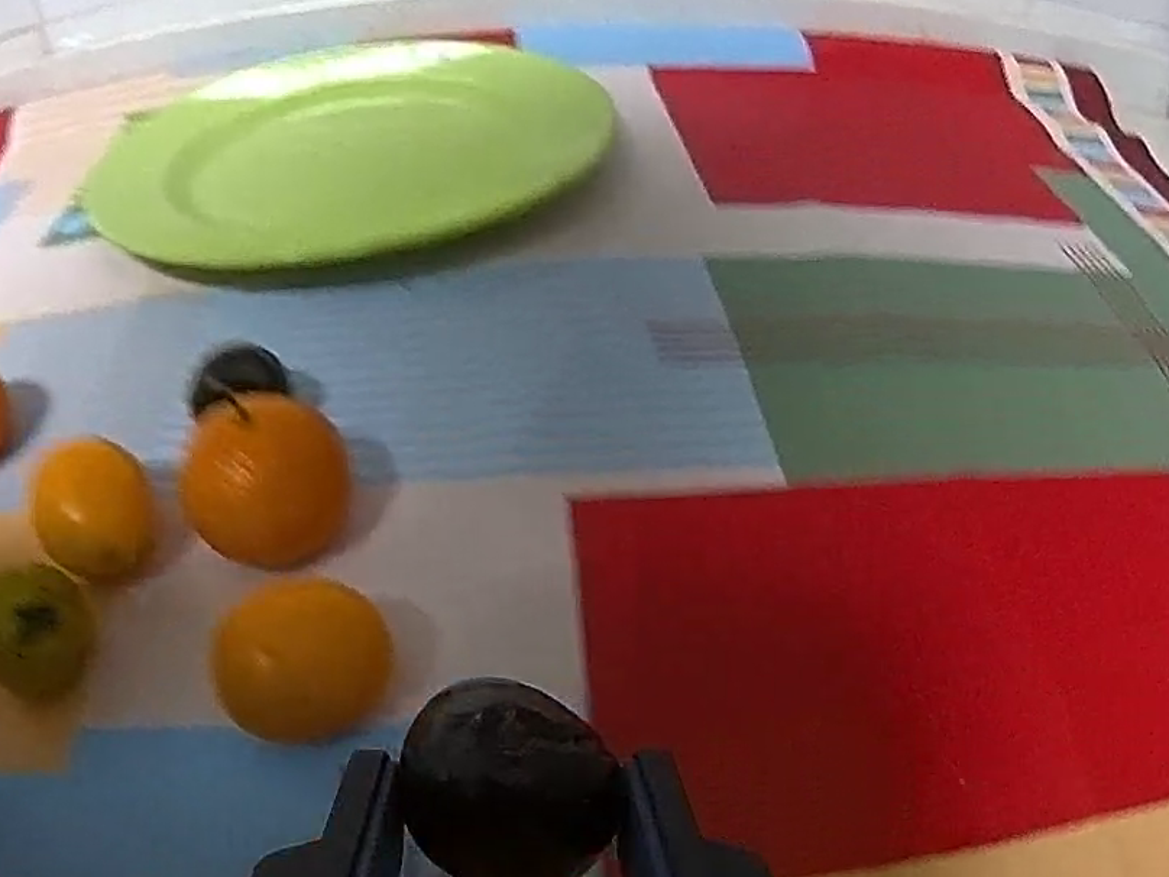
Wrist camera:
Prompt: How wide does the hand have to open to take the dark fruit at (508,783) (centimetres)?
Response: 2.9 cm.

Prompt: In three-dimensional space, how far apart are the green plate at (332,157) and the dark fruit at (508,783) (centimetres)?
Response: 31.6 cm.

Prompt: Please identify which of the green plate and the dark fruit at (508,783) is nearest the camera.
Response: The dark fruit.

